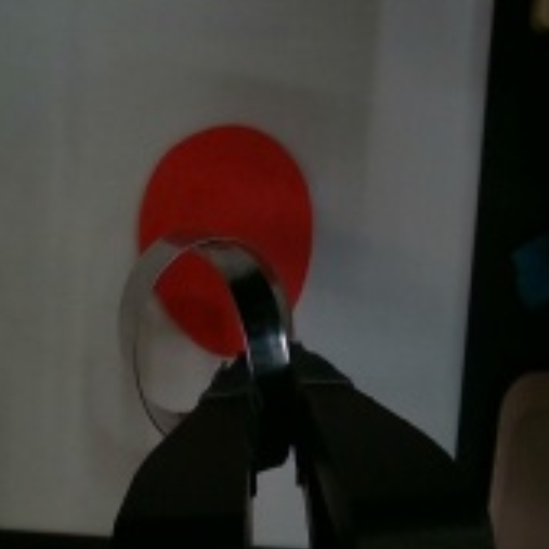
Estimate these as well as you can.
Taking 570 millimeters as the threshold, is the dough @ (225, 193) beyond it from the camera? (Y/N)
N

How distant is the spot at pixel (157, 82) from the spot at pixel (316, 443)?
approx 189 millimeters

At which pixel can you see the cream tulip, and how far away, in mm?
I can't see the cream tulip here.

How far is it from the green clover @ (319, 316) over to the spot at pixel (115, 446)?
I can't find the green clover in this picture.

